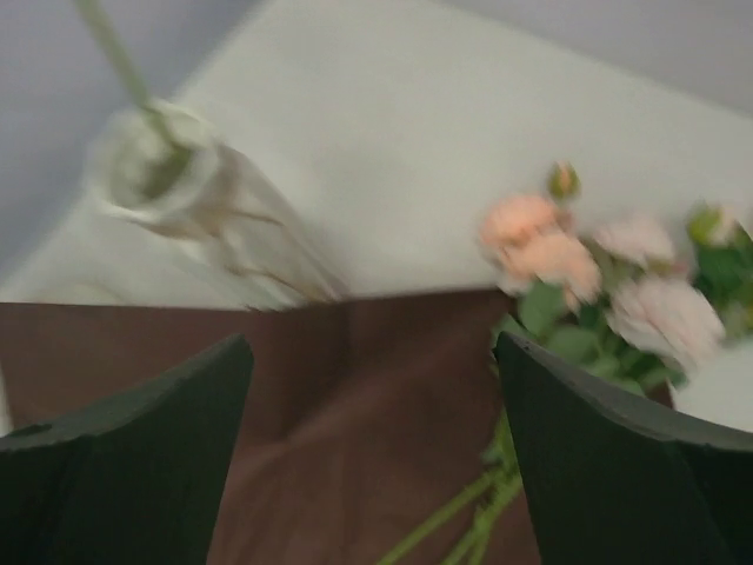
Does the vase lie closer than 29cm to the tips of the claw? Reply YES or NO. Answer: YES
